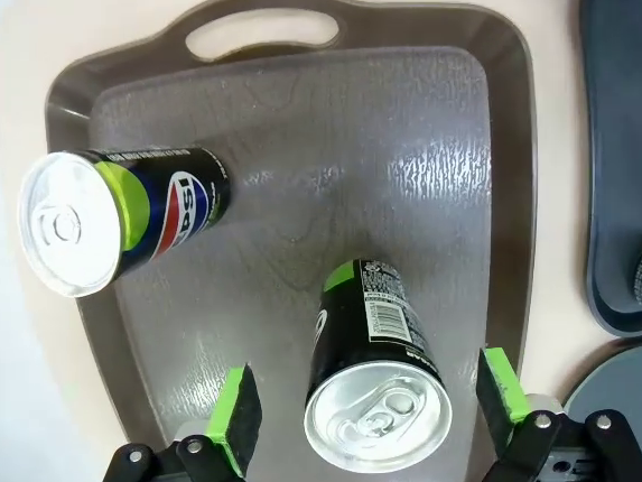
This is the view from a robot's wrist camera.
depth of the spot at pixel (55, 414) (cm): 31.7
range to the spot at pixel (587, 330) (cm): 24.1
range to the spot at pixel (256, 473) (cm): 29.9
